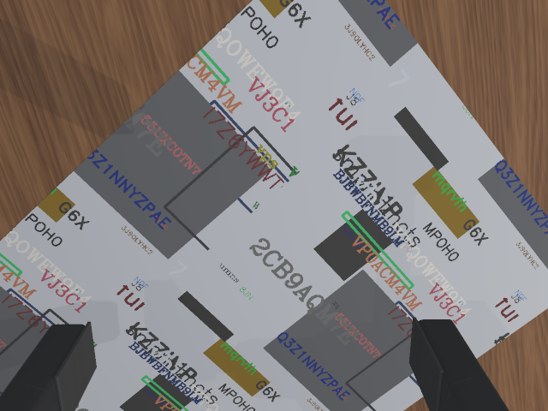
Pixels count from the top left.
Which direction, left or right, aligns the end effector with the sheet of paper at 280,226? Right
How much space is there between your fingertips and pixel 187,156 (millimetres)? 94 millimeters
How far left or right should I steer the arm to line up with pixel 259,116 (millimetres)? 2 millimeters to the right
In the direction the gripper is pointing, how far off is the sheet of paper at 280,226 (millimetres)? 77 millimeters
